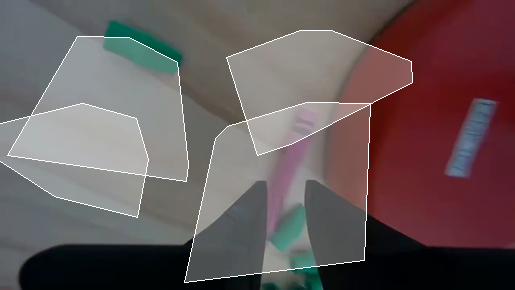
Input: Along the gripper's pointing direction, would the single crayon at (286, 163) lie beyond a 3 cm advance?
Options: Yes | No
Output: No
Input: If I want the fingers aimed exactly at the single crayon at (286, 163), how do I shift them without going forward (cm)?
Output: right by 0.2 cm; up by 0.6 cm
